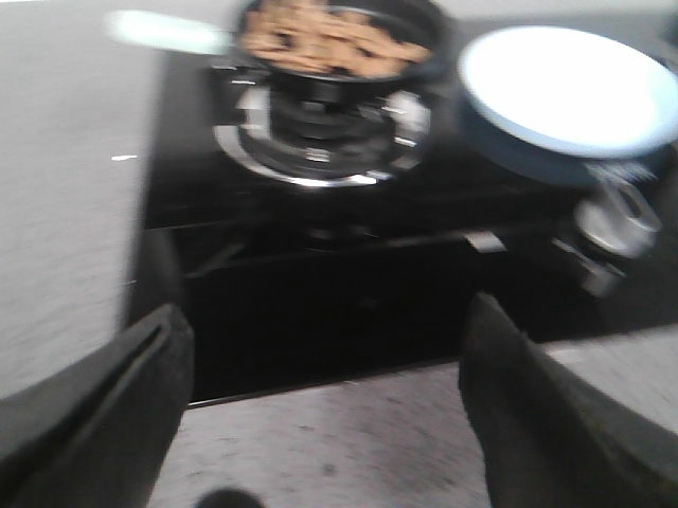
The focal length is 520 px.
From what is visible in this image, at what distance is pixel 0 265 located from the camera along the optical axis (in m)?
0.34

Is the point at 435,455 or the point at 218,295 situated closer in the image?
the point at 435,455

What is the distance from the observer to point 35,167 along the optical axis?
401 millimetres

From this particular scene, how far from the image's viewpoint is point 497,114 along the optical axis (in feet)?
1.41

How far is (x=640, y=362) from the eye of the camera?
30.1cm

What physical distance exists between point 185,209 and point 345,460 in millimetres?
203

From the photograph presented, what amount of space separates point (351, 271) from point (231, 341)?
8.7 cm

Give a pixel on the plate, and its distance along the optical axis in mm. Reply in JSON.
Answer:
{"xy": [572, 86], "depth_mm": 486}

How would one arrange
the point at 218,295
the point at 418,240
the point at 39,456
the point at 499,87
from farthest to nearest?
1. the point at 499,87
2. the point at 418,240
3. the point at 218,295
4. the point at 39,456

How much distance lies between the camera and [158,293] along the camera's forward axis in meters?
0.32

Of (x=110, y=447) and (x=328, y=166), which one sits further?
(x=328, y=166)

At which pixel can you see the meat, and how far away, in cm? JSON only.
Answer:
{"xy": [329, 36], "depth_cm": 39.8}

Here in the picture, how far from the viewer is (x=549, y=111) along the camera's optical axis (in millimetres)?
455

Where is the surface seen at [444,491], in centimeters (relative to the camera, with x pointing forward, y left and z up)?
(25.4, -5.1, -12.7)

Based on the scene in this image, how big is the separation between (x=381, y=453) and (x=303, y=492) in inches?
1.70

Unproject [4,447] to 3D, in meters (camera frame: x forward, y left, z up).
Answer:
(0.061, 0.039, -0.025)

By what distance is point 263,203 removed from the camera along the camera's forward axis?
37.4 cm

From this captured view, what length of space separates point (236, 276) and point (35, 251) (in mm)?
137

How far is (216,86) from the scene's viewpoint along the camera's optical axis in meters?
0.39
